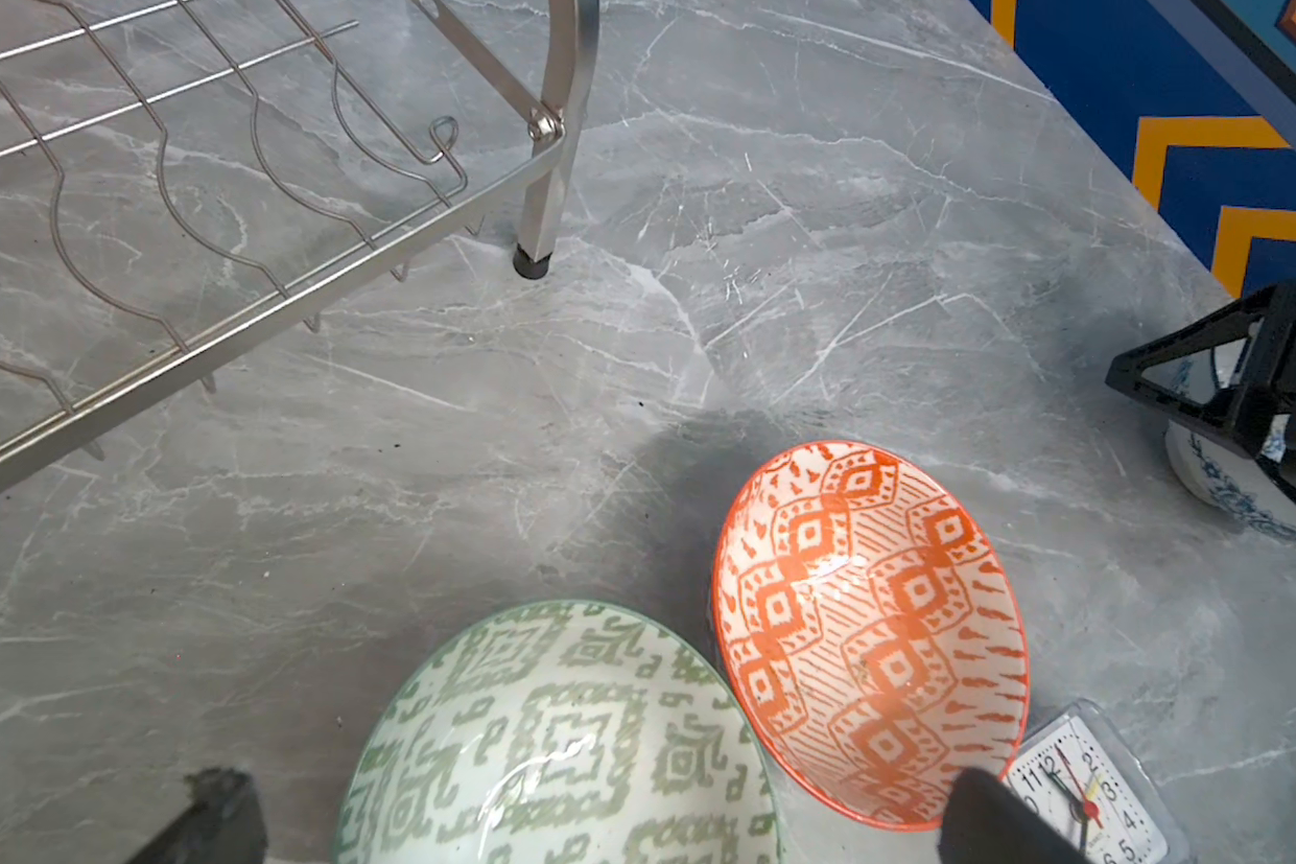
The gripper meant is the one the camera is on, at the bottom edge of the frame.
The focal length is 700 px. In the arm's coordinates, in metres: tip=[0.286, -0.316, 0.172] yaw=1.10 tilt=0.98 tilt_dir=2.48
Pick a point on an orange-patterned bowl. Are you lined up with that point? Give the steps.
Orange-patterned bowl: at (867, 621)
Spot straight below the gripper: (474, 815)
Error right in the image: about 0.149 m
Error up in the image: about 0.062 m
Image right, in the arm's axes = (cos(yaw), sin(yaw)) = (cos(1.10), sin(1.10)) = (0.454, 0.891)
Image up, in the arm's axes = (-sin(yaw), cos(yaw)) = (-0.891, 0.454)
Move = error right * image right + error up * image up = 0.149 * (0.454, 0.891) + 0.062 * (-0.891, 0.454) = (0.012, 0.161) m
Target = tip + move = (0.286, -0.316) + (0.012, 0.161) = (0.298, -0.155) m
Distance to move = sqrt(0.012^2 + 0.161^2) = 0.161 m
Lined up (within 0.02 m)? 0.161 >= 0.02, so no
